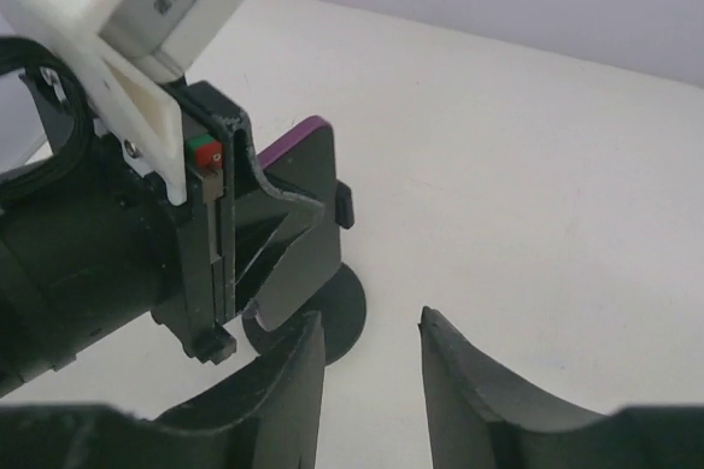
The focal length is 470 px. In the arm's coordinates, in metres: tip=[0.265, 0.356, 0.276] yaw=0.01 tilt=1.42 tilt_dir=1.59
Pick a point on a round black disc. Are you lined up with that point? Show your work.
Round black disc: at (341, 317)
Where the gripper would land if it went straight down: (390, 454)
Error right in the picture ~ -0.041 m
Error up in the picture ~ 0.111 m
Picture right, in the arm's axes = (cos(yaw), sin(yaw)) = (cos(0.01), sin(0.01)) = (1.000, 0.010)
Picture up, in the arm's axes = (-sin(yaw), cos(yaw)) = (-0.010, 1.000)
Move = error right * picture right + error up * picture up = -0.041 * (1.000, 0.010) + 0.111 * (-0.010, 1.000) = (-0.042, 0.111) m
New position = tip + move = (0.265, 0.356) + (-0.042, 0.111) = (0.223, 0.467) m
Distance to move = sqrt((-0.042)**2 + 0.111**2) = 0.119 m
Lined up (within 0.02 m)? 0.119 >= 0.02, so no
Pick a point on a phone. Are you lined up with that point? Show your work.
Phone: at (308, 154)
Where the gripper would land if it went straight down: (390, 454)
Error right in the picture ~ -0.030 m
Error up in the picture ~ 0.088 m
Picture right, in the arm's axes = (cos(yaw), sin(yaw)) = (cos(0.01), sin(0.01)) = (1.000, 0.010)
Picture up, in the arm's axes = (-sin(yaw), cos(yaw)) = (-0.010, 1.000)
Move = error right * picture right + error up * picture up = -0.030 * (1.000, 0.010) + 0.088 * (-0.010, 1.000) = (-0.031, 0.088) m
New position = tip + move = (0.265, 0.356) + (-0.031, 0.088) = (0.234, 0.444) m
Distance to move = sqrt((-0.031)**2 + 0.088**2) = 0.093 m
Lined up (within 0.02 m)? 0.093 >= 0.02, so no
